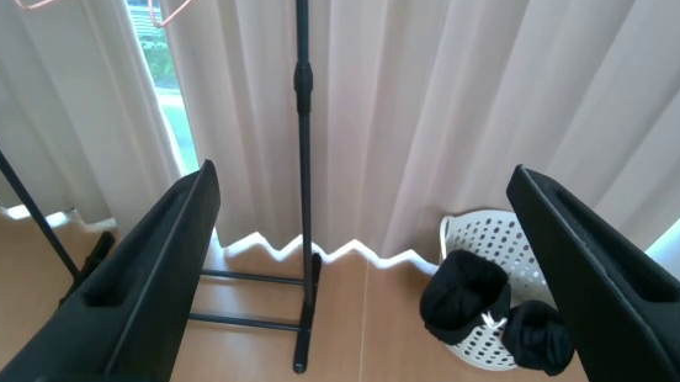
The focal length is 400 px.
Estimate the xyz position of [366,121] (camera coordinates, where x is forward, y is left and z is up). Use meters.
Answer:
(1.075, -0.072, 0.184)

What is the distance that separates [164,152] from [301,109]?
22.72 inches

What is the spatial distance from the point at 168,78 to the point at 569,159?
1.03m

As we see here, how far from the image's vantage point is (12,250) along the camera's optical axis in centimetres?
139.2

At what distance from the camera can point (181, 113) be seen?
107.4 cm

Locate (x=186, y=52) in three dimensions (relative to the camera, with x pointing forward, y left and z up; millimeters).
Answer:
(902, 343, 311)

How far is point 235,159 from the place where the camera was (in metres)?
1.16

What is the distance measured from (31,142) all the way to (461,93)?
1.28 metres

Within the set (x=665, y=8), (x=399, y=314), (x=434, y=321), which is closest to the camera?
(x=665, y=8)

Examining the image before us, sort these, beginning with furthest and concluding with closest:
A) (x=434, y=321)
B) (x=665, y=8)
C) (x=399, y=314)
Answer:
(x=399, y=314), (x=434, y=321), (x=665, y=8)

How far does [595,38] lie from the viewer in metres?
0.80

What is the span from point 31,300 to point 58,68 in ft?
2.54

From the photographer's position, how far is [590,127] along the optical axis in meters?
0.95

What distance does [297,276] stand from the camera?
1.37m

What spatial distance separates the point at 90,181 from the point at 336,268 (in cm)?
86.5

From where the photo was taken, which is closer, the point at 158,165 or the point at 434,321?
the point at 434,321

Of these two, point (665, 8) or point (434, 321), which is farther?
point (434, 321)

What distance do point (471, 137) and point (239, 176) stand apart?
2.192 ft

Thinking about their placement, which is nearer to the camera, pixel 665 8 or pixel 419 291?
pixel 665 8

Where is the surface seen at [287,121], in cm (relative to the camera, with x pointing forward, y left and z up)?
(106.6, 13.7, 18.3)

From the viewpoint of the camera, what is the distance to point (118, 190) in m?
1.26

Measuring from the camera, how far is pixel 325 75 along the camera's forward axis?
91.4 cm

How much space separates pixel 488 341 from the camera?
1.02 metres
